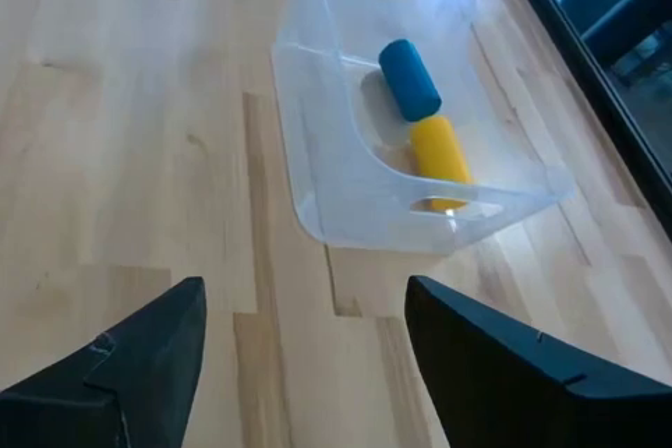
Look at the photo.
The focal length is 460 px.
Query: Which way should the yellow block near 441,163 be pushed to move it toward the middle of the photo, right or left?
Result: left
Query: Using the usual image convention with the origin at the top-left corner, which has a smaller row index: the blue block near 405,71 or the yellow block near 441,163?
Result: the blue block
